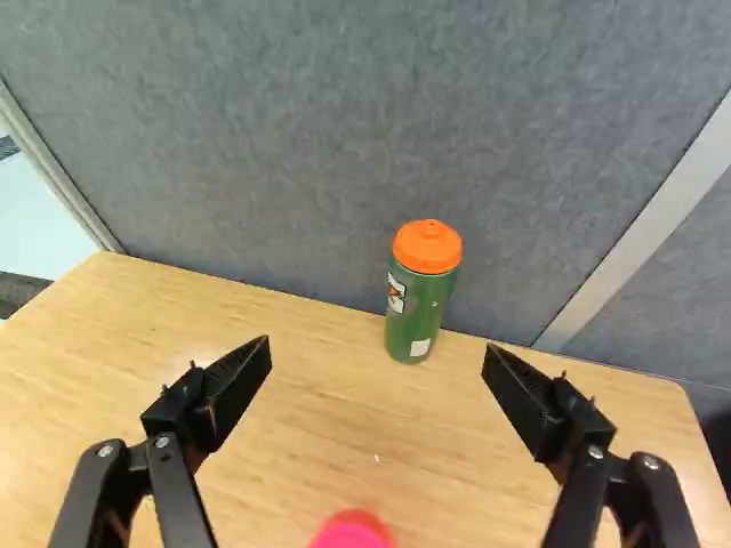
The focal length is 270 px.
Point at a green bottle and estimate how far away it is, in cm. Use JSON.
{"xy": [418, 314], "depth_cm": 31.1}
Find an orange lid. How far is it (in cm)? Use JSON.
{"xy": [427, 247], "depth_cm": 26.3}
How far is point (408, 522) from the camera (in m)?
0.283
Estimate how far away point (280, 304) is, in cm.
47.4
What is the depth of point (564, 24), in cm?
19.5
